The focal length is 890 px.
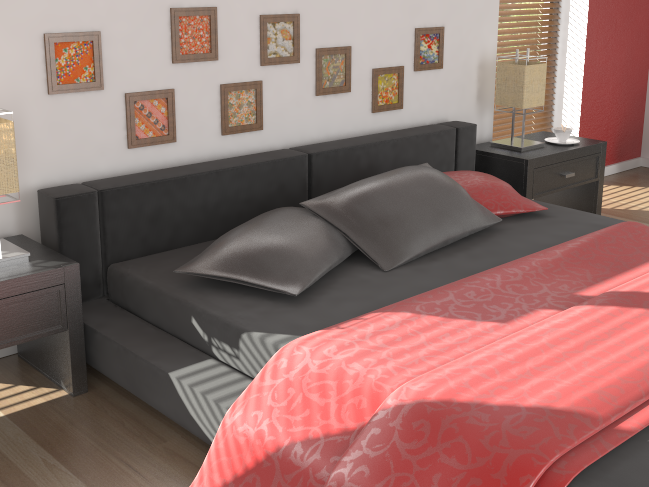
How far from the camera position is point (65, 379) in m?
2.80

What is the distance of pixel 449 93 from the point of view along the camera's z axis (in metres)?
4.33

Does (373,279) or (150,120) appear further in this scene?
(150,120)

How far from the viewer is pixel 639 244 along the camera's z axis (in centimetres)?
316

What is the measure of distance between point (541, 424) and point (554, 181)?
264 cm

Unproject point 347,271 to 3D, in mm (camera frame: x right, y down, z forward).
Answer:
(77, 92, 2963)

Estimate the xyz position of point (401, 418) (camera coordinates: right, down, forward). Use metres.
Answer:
(0.17, 0.39, 1.98)

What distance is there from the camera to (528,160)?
4142 millimetres

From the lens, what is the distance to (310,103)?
147 inches

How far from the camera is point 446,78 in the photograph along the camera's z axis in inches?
169

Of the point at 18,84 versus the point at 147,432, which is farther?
the point at 18,84

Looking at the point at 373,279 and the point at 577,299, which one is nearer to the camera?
the point at 577,299

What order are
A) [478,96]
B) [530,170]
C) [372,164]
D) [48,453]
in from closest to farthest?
[48,453] < [372,164] < [530,170] < [478,96]

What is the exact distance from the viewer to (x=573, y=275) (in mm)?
2844

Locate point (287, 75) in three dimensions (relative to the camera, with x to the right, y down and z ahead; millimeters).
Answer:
(-152, -691, 3621)

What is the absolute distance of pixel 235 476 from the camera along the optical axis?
217 centimetres

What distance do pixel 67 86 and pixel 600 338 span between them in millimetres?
1890

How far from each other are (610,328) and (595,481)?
27.2 inches

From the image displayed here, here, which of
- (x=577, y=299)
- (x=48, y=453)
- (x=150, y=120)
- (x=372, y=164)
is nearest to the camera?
(x=48, y=453)

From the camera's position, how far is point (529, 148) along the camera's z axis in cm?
437

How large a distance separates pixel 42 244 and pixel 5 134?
1.71 feet

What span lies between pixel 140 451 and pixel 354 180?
1.65 m

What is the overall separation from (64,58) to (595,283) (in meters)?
1.89
